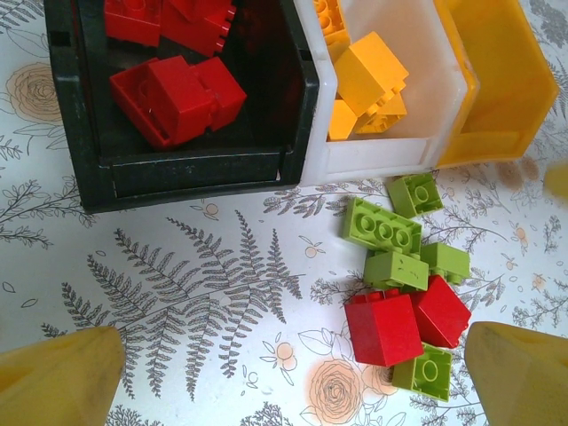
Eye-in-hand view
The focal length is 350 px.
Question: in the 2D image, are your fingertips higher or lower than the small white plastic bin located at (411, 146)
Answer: lower

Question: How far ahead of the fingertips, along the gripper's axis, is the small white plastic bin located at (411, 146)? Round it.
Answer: ~18 cm

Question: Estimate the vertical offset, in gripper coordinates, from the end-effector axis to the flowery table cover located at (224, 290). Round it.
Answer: down: 6 cm

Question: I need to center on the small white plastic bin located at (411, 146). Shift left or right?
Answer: right

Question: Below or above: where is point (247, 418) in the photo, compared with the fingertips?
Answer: below

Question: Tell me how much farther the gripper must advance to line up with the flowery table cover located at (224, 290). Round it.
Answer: ~10 cm

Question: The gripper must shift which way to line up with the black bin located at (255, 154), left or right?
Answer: left

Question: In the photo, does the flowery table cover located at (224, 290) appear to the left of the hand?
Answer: yes

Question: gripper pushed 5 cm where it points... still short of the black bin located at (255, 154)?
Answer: yes

